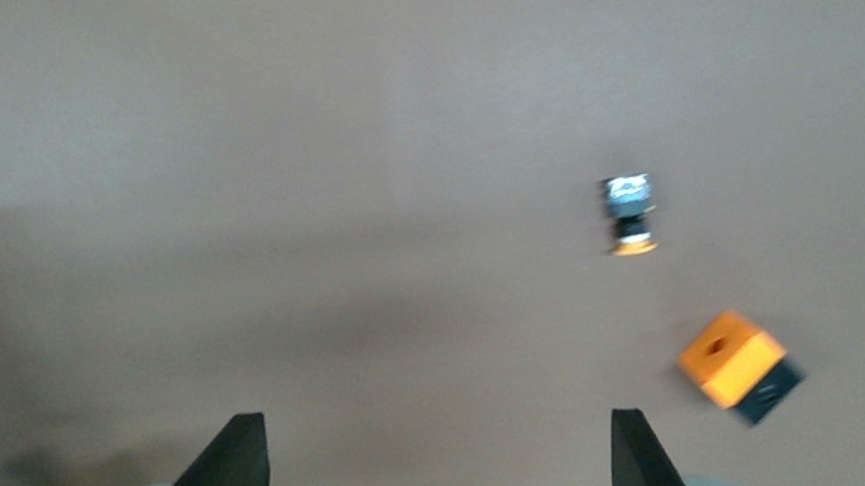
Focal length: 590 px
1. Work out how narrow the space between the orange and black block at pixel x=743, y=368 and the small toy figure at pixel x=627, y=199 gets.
10.2 cm.
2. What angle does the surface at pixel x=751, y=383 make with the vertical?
85°.
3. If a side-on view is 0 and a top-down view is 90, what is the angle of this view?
79°.
